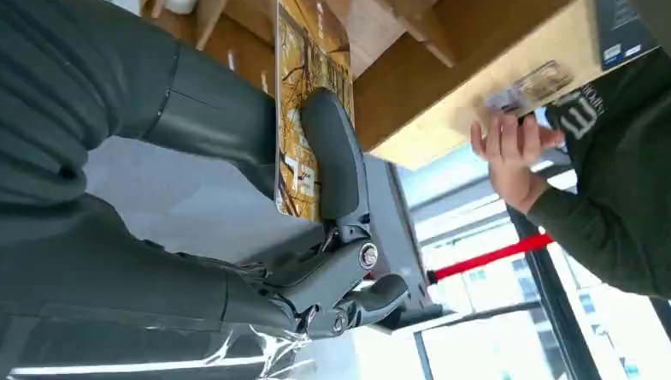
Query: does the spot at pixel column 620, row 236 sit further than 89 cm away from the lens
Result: no
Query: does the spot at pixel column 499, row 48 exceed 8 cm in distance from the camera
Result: yes
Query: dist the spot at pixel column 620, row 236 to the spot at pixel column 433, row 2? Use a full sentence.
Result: The vector from the spot at pixel column 620, row 236 to the spot at pixel column 433, row 2 has a length of 64.5 cm.
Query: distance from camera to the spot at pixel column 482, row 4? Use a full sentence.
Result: The distance from the camera to the spot at pixel column 482, row 4 is 22.1 cm.
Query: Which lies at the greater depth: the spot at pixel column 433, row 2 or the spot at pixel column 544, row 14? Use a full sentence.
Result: Of the spot at pixel column 433, row 2 and the spot at pixel column 544, row 14, the more distant from the viewpoint is the spot at pixel column 433, row 2.
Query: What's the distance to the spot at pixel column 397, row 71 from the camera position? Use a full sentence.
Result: By my estimate, the spot at pixel column 397, row 71 is 26.9 cm from the camera.
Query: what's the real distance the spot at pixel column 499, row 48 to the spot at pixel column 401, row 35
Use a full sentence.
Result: The vector from the spot at pixel column 499, row 48 to the spot at pixel column 401, row 35 has a length of 8.5 cm.
